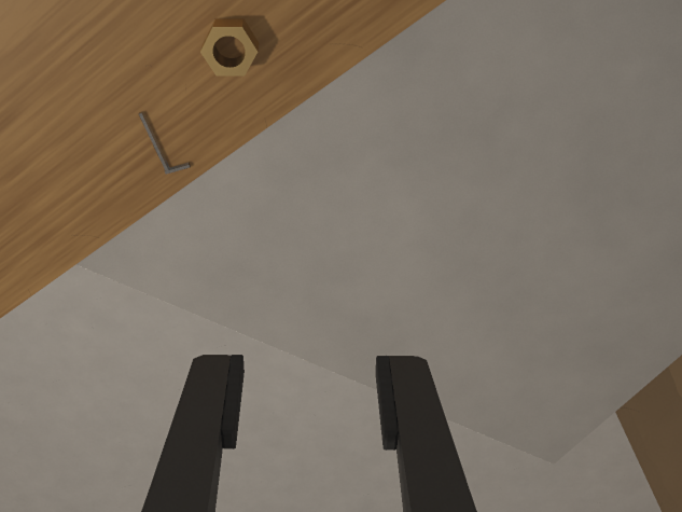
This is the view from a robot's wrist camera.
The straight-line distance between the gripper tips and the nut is 27.7 cm.
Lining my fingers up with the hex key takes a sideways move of 8.6 cm left.
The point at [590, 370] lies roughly 44.2 cm from the fingertips.
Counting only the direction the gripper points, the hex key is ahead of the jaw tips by 27.8 cm.
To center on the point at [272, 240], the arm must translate left.
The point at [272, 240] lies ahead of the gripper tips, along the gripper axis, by 28.4 cm.
